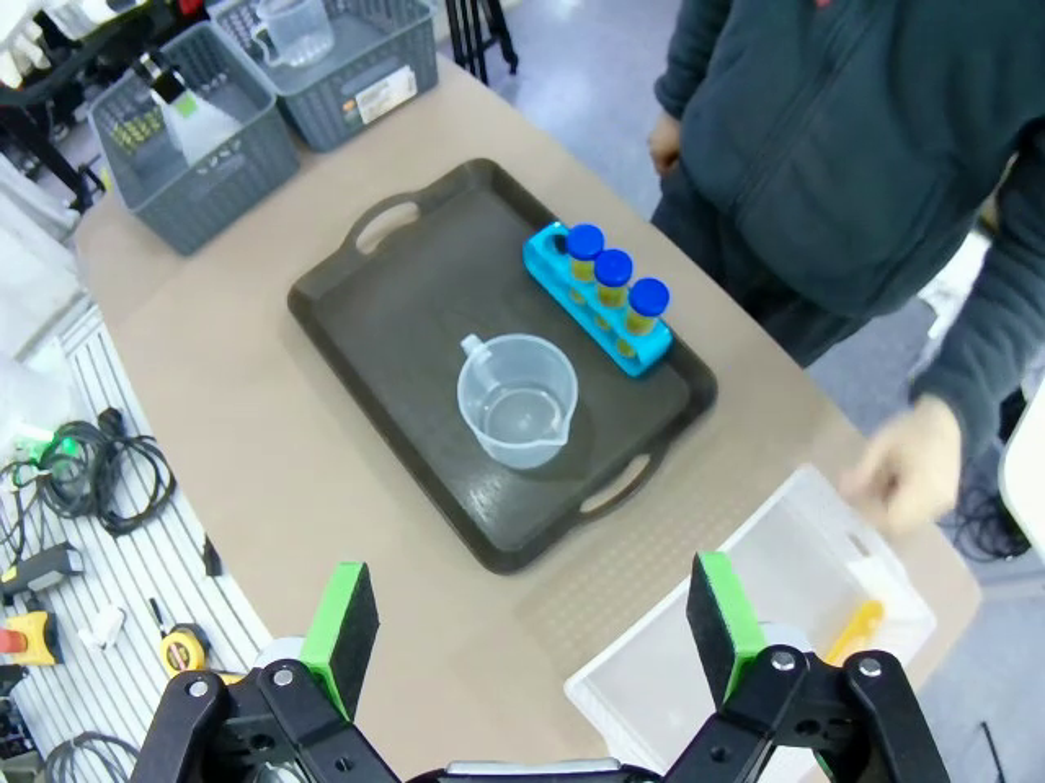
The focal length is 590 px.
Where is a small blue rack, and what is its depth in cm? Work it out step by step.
Pixel: (549, 265)
Edge pixels: (533, 236), (657, 359)
Span in the image = sqrt((657 - 533)^2 + (359 - 236)^2) = 175 px
Real span ≈ 17.5 cm
Depth = focal length * real span / span in the image = 590 * 17.5 / 175 = 59.0 cm
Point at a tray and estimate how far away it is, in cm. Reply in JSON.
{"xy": [389, 310], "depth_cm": 62.4}
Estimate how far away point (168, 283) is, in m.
0.66
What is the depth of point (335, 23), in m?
0.79
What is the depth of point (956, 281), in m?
1.55
